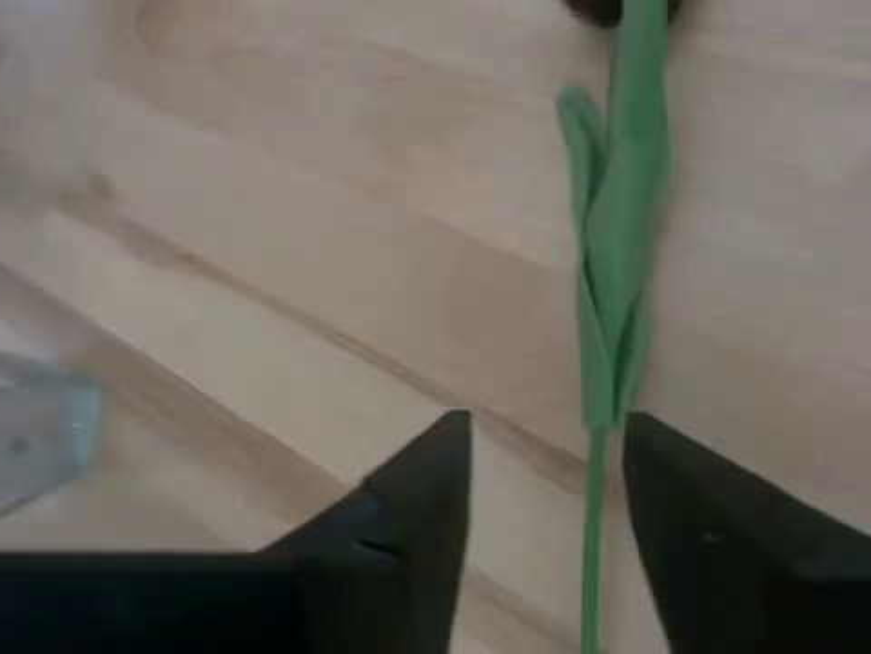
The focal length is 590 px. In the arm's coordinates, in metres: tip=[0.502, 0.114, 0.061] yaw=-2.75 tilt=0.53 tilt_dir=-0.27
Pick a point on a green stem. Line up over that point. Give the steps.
Green stem: at (596, 469)
Where the gripper would land: (620, 391)
Gap right in the image ≈ -0.008 m
Gap up in the image ≈ -0.024 m
Image right, in the arm's axes = (cos(yaw), sin(yaw)) = (cos(-2.75), sin(-2.75)) = (-0.924, -0.382)
Image up, in the arm's axes = (-sin(yaw), cos(yaw)) = (0.382, -0.924)
Move = gap right × image right + gap up × image up = -0.008 × (-0.924, -0.382) + (-0.024) × (0.382, -0.924) = (-0.002, 0.025) m
Target = tip + move = (0.502, 0.114) + (-0.002, 0.025) = (0.500, 0.139) m
Distance to move = √((-0.002)² + 0.025²) = 0.025 m
Already lined up (within 0.02 m)? 0.025 ≥ 0.02, so no
